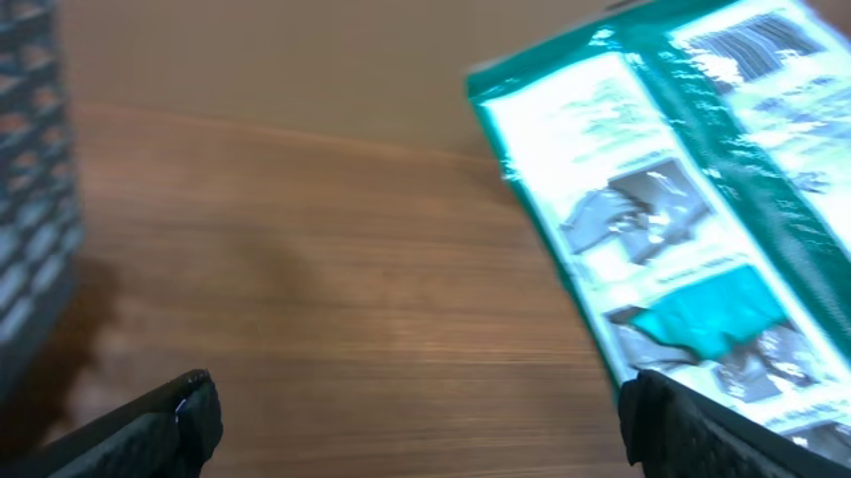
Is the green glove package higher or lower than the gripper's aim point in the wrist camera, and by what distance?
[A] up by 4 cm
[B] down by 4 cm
A
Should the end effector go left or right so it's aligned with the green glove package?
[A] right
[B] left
A
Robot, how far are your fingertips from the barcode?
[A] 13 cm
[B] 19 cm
B
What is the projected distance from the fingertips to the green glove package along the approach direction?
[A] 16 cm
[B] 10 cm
B
